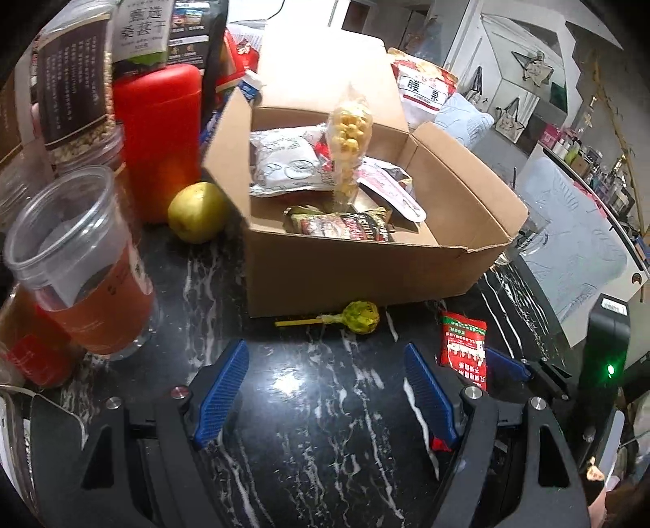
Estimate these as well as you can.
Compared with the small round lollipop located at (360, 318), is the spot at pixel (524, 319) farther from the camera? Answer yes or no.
yes

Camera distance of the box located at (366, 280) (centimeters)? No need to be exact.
approximately 17 cm

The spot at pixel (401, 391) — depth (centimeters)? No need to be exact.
approximately 17 cm

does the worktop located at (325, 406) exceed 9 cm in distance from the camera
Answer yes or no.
yes

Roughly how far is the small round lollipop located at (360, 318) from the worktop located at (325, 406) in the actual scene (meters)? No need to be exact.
approximately 0.07 m

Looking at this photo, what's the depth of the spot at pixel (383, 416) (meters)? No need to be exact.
approximately 0.16 m

